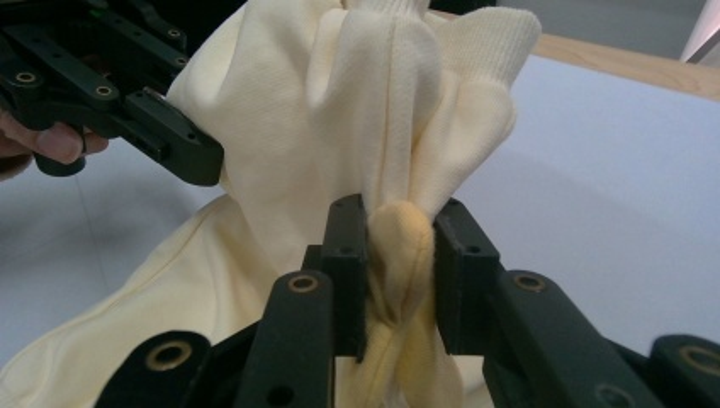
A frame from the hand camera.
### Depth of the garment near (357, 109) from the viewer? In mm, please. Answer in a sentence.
Along the camera's viewing axis, the garment near (357, 109) is 92 mm out.

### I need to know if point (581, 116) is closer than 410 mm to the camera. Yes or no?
Yes.

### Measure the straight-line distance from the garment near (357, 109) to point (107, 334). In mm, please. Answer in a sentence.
Measured point to point, the garment near (357, 109) and point (107, 334) are 166 mm apart.

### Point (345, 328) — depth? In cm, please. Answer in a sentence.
Point (345, 328) has a depth from the camera of 7.5 cm.

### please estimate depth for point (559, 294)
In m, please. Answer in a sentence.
The z-distance from the camera to point (559, 294) is 0.065 m.

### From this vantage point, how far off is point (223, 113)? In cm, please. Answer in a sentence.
The camera sees point (223, 113) at a depth of 10.6 cm.

